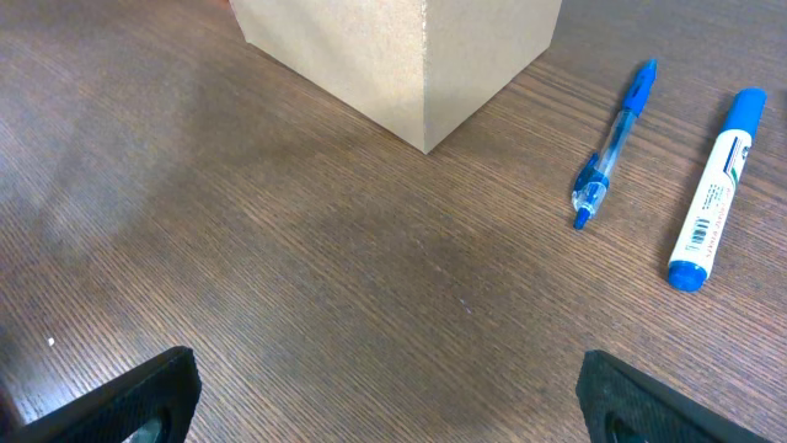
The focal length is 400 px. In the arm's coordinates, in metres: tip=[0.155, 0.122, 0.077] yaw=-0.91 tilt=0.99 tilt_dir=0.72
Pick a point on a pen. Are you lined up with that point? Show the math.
Pen: at (592, 186)
Where the gripper would land if lowered vertically: (410, 411)
Error right in the picture: about 0.099 m
Error up in the picture: about 0.108 m
Picture right, in the arm's axes = (cos(yaw), sin(yaw)) = (cos(-0.91), sin(-0.91)) = (0.614, -0.790)
Picture up, in the arm's axes = (-sin(yaw), cos(yaw)) = (0.790, 0.614)
Move = error right * picture right + error up * picture up = 0.099 * (0.614, -0.790) + 0.108 * (0.790, 0.614) = (0.146, -0.012) m
Goal = tip + move = (0.155, 0.122) + (0.146, -0.012) = (0.301, 0.110) m
Length of the move = sqrt(0.146^2 + (-0.012)^2) = 0.146 m
Lined up (within 0.02 m)? 0.146 >= 0.02, so no
